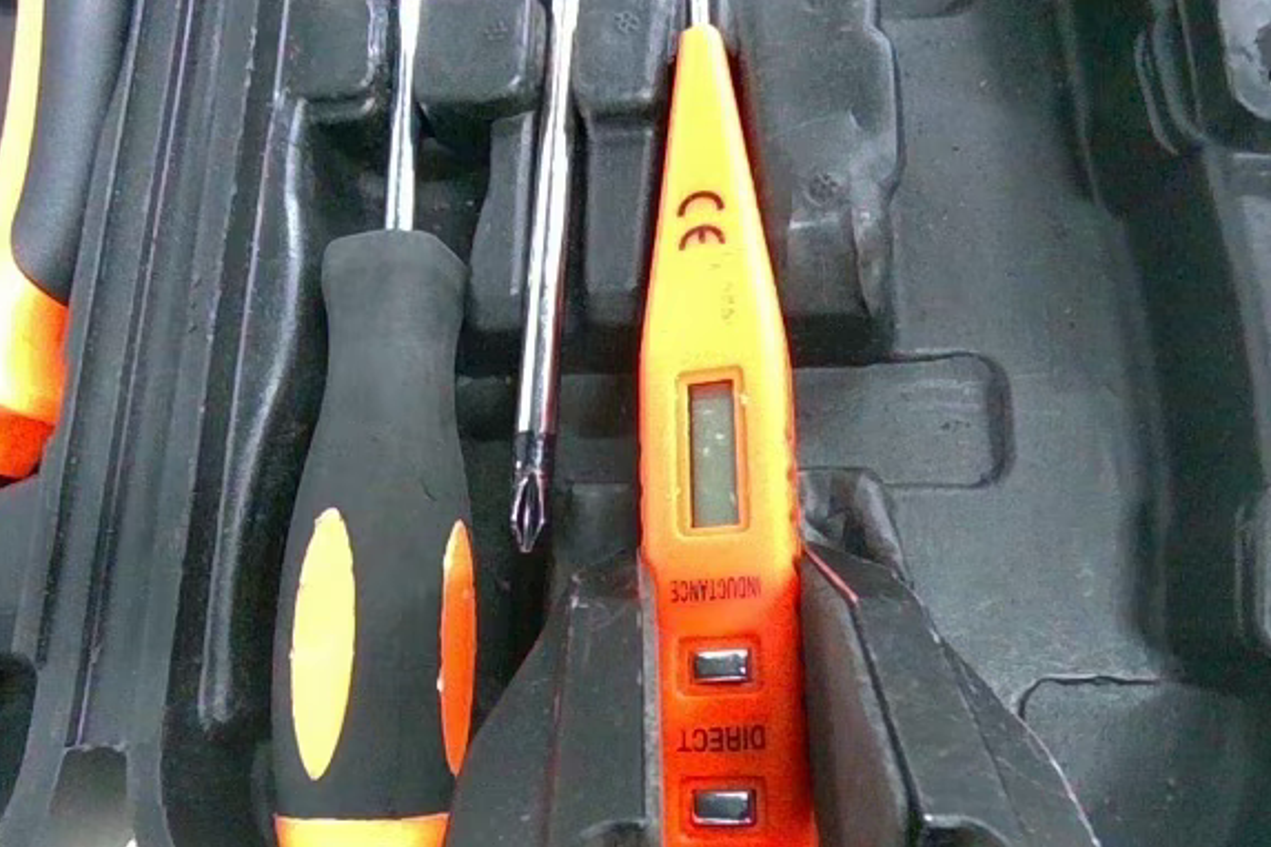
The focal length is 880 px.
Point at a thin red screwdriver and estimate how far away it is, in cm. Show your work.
Pixel: (717, 440)
Edges: (642, 447), (793, 438)
Size in the image = √((793 - 642)² + (447 - 438)²) = 151 px
Physical size ≈ 1.6 cm
Distance = focal length · physical size / size in the image = 880 · 1.6 / 151 = 9.3 cm
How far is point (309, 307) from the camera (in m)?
0.111
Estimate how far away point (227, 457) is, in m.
0.105
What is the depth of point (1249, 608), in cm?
9.5
